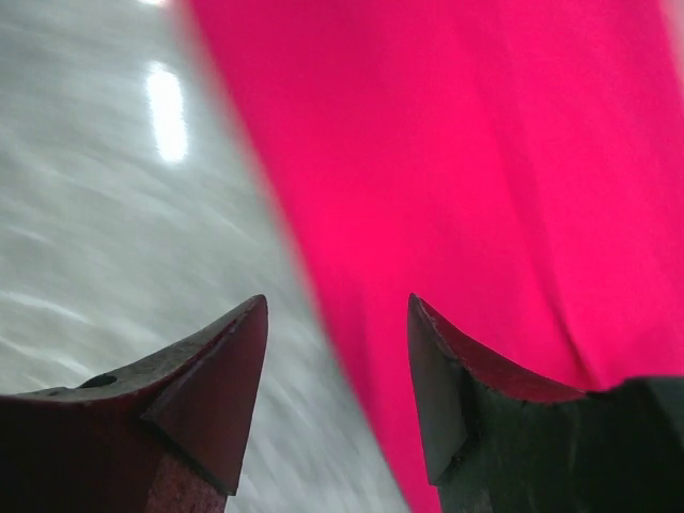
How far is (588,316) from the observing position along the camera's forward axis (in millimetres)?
252

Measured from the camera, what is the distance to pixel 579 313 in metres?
0.25

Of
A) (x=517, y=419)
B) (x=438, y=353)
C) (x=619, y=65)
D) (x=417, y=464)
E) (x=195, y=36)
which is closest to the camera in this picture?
(x=517, y=419)

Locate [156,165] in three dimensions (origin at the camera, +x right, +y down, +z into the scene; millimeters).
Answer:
(-100, -46, 215)

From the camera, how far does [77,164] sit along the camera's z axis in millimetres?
211

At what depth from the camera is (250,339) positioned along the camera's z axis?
0.12 meters

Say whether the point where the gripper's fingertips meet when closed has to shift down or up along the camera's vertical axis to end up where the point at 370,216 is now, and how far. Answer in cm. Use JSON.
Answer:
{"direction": "up", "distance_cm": 3.9}

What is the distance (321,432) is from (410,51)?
220 millimetres

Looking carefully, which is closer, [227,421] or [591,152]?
[227,421]

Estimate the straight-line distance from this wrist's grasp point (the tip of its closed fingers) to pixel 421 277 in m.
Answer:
0.10

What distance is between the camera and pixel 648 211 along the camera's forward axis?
246 mm

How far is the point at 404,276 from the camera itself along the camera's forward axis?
0.23 metres

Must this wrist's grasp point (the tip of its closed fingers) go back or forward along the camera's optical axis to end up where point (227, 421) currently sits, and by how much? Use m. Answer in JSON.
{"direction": "back", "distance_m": 0.047}

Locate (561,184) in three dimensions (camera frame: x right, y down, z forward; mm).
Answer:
(119, -39, 236)

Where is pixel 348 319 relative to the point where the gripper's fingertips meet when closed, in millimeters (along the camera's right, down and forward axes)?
(4, 18, 87)

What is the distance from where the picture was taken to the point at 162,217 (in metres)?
0.22

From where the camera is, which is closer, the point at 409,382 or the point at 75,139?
the point at 75,139

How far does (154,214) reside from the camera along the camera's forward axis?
0.22 meters

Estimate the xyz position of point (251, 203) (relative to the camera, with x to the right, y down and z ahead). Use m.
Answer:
(-0.053, -0.027, 0.224)

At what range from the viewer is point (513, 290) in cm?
24.3

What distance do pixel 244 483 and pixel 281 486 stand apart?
2.3 cm

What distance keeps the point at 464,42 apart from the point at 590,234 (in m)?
0.13

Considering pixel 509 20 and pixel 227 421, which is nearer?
pixel 227 421

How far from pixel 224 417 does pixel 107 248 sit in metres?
0.16

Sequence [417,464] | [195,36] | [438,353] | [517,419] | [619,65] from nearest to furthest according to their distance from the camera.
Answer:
[517,419] → [438,353] → [195,36] → [619,65] → [417,464]

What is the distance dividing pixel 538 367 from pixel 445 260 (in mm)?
91

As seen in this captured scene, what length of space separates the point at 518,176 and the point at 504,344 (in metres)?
0.10
